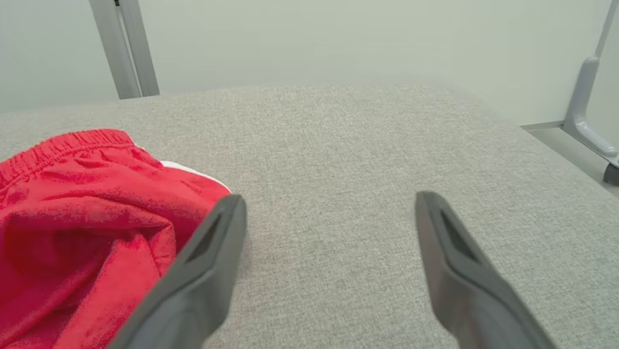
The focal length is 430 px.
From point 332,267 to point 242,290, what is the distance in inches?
2.20

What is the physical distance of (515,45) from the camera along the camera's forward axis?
0.93m

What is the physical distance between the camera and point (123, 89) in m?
0.80

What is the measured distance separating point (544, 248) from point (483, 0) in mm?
737

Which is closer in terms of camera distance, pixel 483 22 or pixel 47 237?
pixel 47 237

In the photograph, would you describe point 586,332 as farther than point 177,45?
No

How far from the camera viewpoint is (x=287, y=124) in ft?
1.35

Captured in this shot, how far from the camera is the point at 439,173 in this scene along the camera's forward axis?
34.2 cm

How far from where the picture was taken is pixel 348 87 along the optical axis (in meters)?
0.51

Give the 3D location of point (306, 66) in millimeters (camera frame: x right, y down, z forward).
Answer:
(-6, -216, 855)

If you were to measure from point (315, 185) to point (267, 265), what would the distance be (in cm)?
8.6

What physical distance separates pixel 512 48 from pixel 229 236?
1.00m

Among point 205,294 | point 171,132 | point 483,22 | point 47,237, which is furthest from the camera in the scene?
point 483,22

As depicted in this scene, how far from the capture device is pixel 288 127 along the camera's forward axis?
40.7 cm

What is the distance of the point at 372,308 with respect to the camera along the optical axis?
23.7 cm

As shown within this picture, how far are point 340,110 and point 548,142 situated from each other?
2.966 feet

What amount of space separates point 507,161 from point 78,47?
71.4 cm

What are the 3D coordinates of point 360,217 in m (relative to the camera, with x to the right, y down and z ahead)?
(0.036, 0.030, 0.296)

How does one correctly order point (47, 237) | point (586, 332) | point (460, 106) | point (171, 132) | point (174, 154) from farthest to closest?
point (460, 106) > point (171, 132) > point (174, 154) > point (586, 332) > point (47, 237)

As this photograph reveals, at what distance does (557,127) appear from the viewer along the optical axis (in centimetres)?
108.6

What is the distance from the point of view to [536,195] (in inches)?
12.76

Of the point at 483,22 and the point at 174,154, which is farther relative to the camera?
the point at 483,22

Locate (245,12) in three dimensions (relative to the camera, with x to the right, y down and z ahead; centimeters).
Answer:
(-11.6, -29.6, 77.7)
